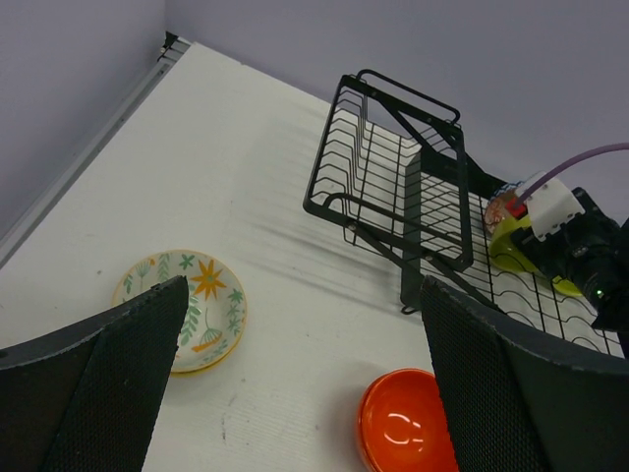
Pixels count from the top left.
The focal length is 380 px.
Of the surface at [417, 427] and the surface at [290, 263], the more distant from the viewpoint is the surface at [290, 263].
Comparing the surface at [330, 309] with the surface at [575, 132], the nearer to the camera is the surface at [330, 309].
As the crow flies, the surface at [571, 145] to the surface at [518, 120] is 119 mm.
